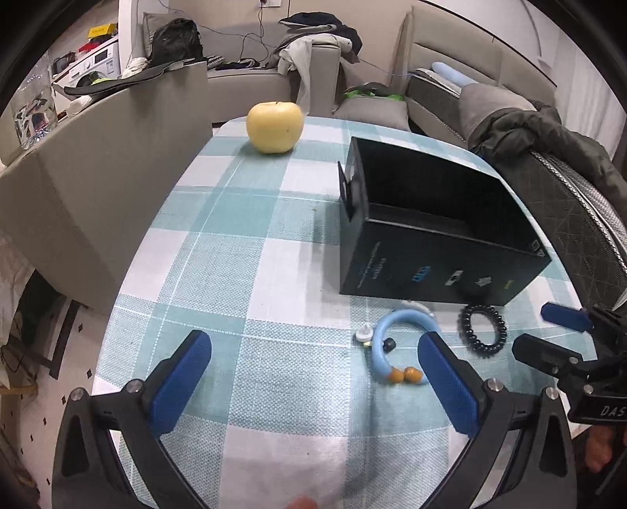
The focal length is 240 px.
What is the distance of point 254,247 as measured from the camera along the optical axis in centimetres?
19.5

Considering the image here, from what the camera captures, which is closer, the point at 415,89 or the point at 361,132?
the point at 361,132

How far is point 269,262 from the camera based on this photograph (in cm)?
18.8

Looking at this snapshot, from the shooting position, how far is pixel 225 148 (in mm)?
305

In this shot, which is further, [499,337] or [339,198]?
[339,198]

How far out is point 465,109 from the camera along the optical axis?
0.66 m

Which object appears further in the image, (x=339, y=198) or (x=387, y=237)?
(x=339, y=198)

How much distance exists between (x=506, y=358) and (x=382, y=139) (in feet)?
1.27

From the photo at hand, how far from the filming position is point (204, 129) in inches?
14.12

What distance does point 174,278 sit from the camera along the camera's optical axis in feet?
0.56

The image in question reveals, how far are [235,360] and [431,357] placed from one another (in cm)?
11.3

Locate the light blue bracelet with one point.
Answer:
[386,345]

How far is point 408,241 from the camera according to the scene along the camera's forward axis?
127 millimetres

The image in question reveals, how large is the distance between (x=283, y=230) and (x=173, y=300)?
0.11 meters

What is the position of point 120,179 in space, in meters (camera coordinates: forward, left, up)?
(0.201, 0.224, 0.102)

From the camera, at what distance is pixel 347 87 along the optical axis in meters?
1.43

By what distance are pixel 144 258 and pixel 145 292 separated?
0.04m

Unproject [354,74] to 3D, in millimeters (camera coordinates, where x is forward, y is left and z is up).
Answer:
(1362, -310, 1435)
